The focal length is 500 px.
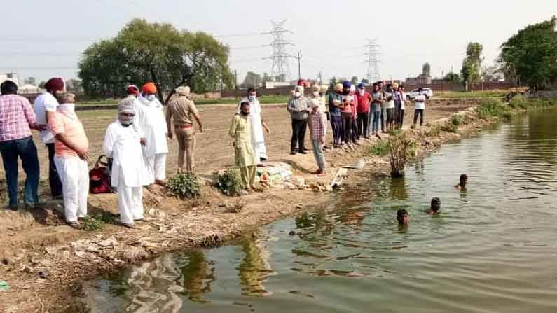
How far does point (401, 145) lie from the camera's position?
1253 cm

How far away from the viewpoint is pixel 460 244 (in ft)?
22.2

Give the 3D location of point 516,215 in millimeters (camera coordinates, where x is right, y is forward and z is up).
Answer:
(3878, 8141, -958)

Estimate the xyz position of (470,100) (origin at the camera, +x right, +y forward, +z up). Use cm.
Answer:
(1521, 3962, 444)

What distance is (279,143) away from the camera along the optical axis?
16062mm

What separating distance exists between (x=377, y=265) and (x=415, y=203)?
11.5 ft

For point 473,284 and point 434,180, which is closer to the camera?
point 473,284

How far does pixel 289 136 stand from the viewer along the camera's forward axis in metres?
18.5

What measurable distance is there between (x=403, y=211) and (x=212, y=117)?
25930mm

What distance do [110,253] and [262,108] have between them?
37.6 m

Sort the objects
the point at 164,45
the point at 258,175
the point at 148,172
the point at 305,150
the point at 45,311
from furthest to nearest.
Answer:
1. the point at 164,45
2. the point at 305,150
3. the point at 258,175
4. the point at 148,172
5. the point at 45,311

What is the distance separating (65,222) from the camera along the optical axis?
6953 mm

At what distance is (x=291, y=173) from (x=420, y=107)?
32.6ft

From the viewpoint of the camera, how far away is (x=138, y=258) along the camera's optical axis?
644 cm

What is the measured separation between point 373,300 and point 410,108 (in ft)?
112

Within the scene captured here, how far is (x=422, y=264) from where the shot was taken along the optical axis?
239 inches

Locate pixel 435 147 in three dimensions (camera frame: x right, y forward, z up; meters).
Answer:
(5.39, 17.17, 0.31)

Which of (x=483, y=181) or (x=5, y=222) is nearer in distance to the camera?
(x=5, y=222)

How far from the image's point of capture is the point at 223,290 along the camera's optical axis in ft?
18.2

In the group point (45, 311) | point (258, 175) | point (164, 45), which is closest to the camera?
point (45, 311)

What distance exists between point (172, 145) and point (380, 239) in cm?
1090

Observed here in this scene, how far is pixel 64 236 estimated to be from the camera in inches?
258

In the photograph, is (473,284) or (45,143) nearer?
(473,284)
